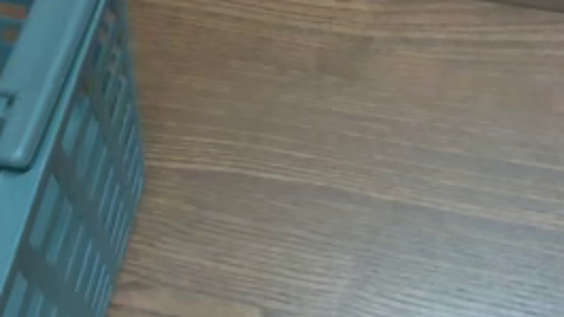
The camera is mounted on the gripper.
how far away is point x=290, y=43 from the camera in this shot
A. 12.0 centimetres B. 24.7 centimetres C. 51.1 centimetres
C
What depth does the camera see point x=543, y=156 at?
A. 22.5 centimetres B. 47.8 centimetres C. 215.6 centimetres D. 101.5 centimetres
B
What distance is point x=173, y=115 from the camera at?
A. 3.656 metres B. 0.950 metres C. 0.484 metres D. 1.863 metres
C
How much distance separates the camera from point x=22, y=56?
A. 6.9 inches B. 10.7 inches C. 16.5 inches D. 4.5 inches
A
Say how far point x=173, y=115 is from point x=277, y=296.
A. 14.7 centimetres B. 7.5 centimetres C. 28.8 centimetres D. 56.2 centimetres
A
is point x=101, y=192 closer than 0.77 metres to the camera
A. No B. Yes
B
